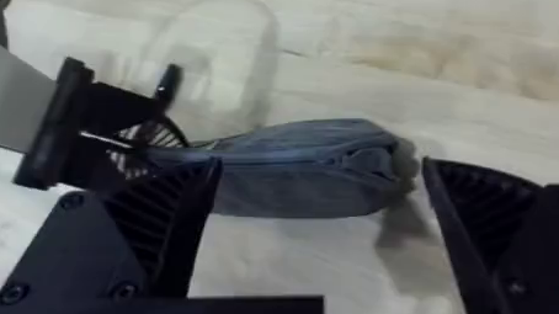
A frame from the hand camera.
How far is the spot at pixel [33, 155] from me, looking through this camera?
347 mm
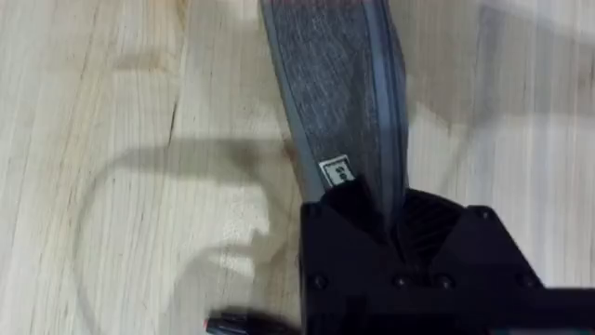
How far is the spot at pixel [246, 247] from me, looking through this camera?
245 mm
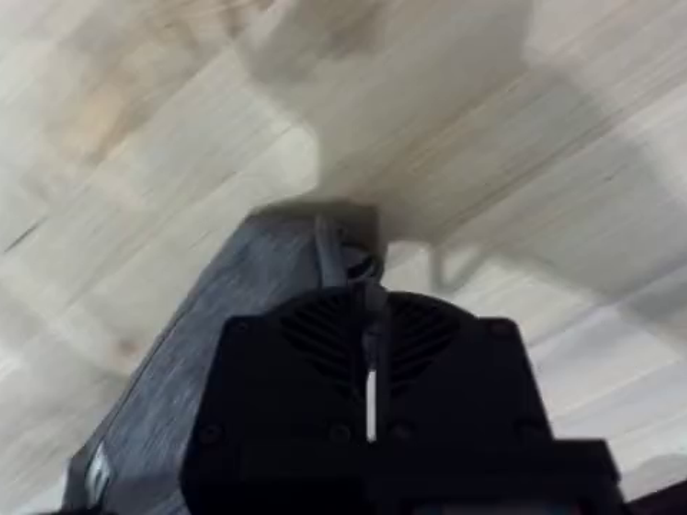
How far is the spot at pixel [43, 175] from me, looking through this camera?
278 mm
